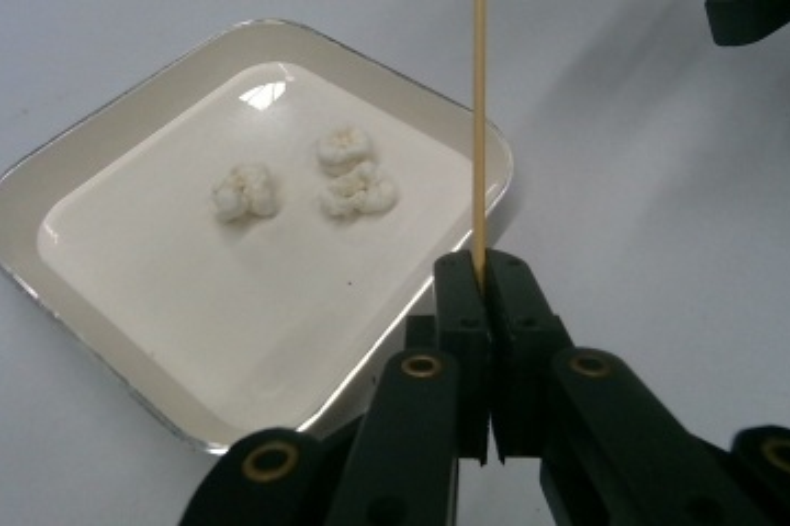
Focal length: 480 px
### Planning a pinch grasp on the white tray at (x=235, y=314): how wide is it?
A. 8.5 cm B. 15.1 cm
B

